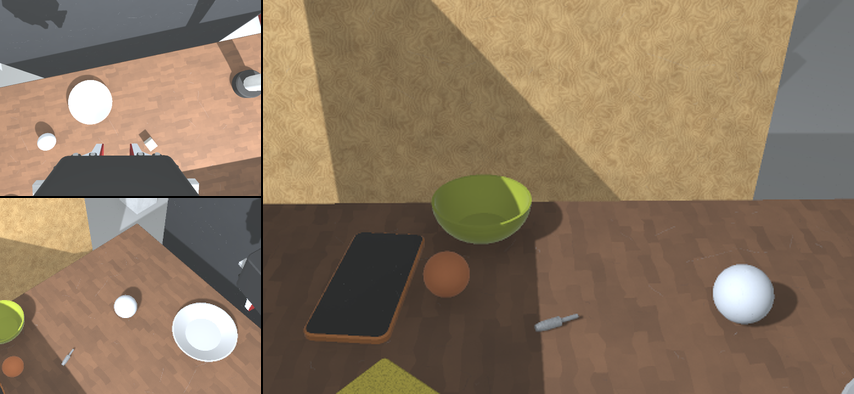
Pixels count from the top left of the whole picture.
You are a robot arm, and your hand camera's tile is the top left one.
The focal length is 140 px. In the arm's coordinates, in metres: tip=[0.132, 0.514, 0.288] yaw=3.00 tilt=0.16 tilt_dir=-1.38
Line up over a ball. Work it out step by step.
Ball: pixel (46, 141)
Spot straight below the gripper: (121, 119)
Offset right in the image ≈ -0.224 m
Offset up in the image ≈ -0.062 m
Image right, in the arm's axes = (cos(yaw), sin(yaw)) = (cos(3.00), sin(3.00)) = (-0.990, 0.141)
Image up, in the arm's axes = (-sin(yaw), cos(yaw)) = (-0.141, -0.990)
Move = offset right · image right + offset up · image up = -0.224 · (-0.990, 0.141) + (-0.062) · (-0.141, -0.990) = (0.231, 0.030) m
Target = tip + move = (0.132, 0.514) + (0.231, 0.030) = (0.363, 0.544) m
Length of the move = √(0.231² + 0.030²) = 0.233 m
Lined up before the move (within 0.02 m)? 0.233 ≥ 0.02, so no
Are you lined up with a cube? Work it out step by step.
Cube: pixel (150, 143)
Spot straight below the gripper: (121, 119)
Offset right in the image ≈ 0.091 m
Offset up in the image ≈ -0.070 m
Image right, in the arm's axes = (cos(yaw), sin(yaw)) = (cos(3.00), sin(3.00)) = (-0.990, 0.141)
Image up, in the arm's axes = (-sin(yaw), cos(yaw)) = (-0.141, -0.990)
Move = offset right · image right + offset up · image up = 0.091 · (-0.990, 0.141) + (-0.070) · (-0.141, -0.990) = (-0.080, 0.082) m
Target = tip + move = (0.132, 0.514) + (-0.080, 0.082) = (0.052, 0.596) m
Length of the move = √((-0.080)² + 0.082²) = 0.115 m
Lined up (within 0.02 m)? 0.115 ≥ 0.02, so no
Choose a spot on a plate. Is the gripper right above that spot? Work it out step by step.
Plate: pixel (90, 102)
Spot straight below the gripper: (121, 119)
Offset right in the image ≈ -0.106 m
Offset up in the image ≈ 0.059 m
Image right, in the arm's axes = (cos(yaw), sin(yaw)) = (cos(3.00), sin(3.00)) = (-0.990, 0.141)
Image up, in the arm's axes = (-sin(yaw), cos(yaw)) = (-0.141, -0.990)
Move = offset right · image right + offset up · image up = -0.106 · (-0.990, 0.141) + 0.059 · (-0.141, -0.990) = (0.097, -0.073) m
Target = tip + move = (0.132, 0.514) + (0.097, -0.073) = (0.229, 0.441) m
Length of the move = √(0.097² + (-0.073)²) = 0.121 m
Lined up (within 0.02 m)? 0.121 ≥ 0.02, so no
